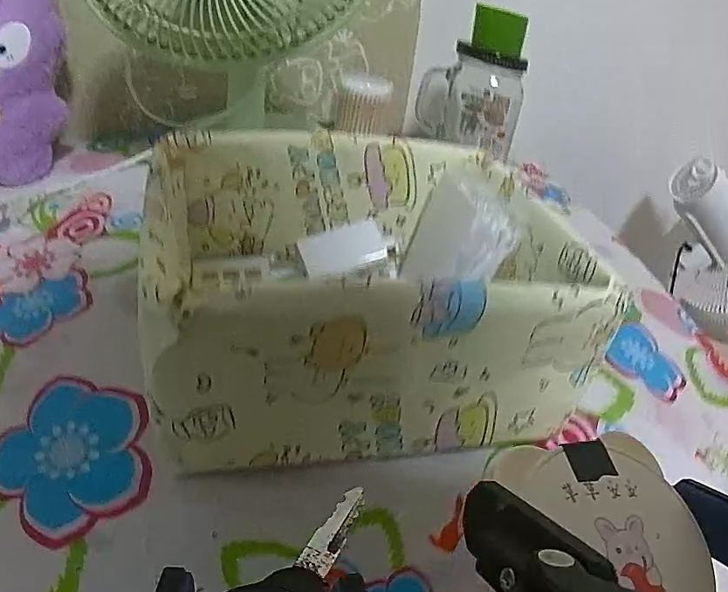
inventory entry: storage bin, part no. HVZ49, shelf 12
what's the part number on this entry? the part number is HVZ49.
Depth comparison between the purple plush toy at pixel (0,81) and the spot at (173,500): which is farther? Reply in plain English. Comparing the purple plush toy at pixel (0,81) with the spot at (173,500), the object at greater depth is the purple plush toy at pixel (0,81).
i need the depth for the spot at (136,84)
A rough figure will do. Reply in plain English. From the look of it, the spot at (136,84) is 0.52 meters from the camera.
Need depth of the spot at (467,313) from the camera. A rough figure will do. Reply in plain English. The distance between the lens and the spot at (467,313) is 0.19 meters.
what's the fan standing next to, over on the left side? it's next to a fuzzy purple stuffed toy.
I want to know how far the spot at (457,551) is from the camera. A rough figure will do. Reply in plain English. Relative to the camera, the spot at (457,551) sits at a depth of 0.21 meters.
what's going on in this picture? a pale yellow bin with cartoon prints sits on a flowery tablecloth with a few white items inside, surrounded by things like a green fan, a purple plush and a glass jar.
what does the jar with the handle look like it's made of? it looks like clear glass.
